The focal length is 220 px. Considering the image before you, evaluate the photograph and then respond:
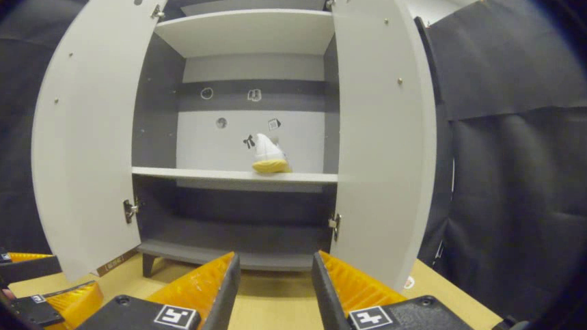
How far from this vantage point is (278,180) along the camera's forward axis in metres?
0.42

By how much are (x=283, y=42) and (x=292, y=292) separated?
0.81 meters

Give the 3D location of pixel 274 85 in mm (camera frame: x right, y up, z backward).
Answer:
(-59, 298, -679)

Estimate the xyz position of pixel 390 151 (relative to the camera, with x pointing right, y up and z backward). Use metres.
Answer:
(0.108, 0.018, -0.227)

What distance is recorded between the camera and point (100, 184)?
30.1 centimetres

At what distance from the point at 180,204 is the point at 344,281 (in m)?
0.72

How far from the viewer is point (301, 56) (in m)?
0.67

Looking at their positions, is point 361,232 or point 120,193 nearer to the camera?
point 361,232

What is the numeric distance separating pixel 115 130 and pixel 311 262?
1.756 feet

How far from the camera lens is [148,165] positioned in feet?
1.63

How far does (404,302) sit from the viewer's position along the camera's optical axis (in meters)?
0.07

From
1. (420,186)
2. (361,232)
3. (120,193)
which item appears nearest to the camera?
(420,186)

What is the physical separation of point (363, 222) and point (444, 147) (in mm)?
947

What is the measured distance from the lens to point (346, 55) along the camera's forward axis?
35.2 centimetres

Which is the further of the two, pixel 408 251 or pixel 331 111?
pixel 331 111

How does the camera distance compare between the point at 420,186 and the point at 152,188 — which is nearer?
the point at 420,186

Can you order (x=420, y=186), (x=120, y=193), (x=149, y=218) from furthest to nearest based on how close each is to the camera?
(x=149, y=218), (x=120, y=193), (x=420, y=186)

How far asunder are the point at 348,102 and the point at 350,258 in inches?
11.78

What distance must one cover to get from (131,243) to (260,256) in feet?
1.02

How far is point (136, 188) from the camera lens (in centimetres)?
43.0

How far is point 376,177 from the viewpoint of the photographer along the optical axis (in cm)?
26.3

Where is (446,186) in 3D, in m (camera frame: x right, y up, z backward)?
(0.805, -0.121, -0.935)

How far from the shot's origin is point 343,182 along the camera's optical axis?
39.3 cm
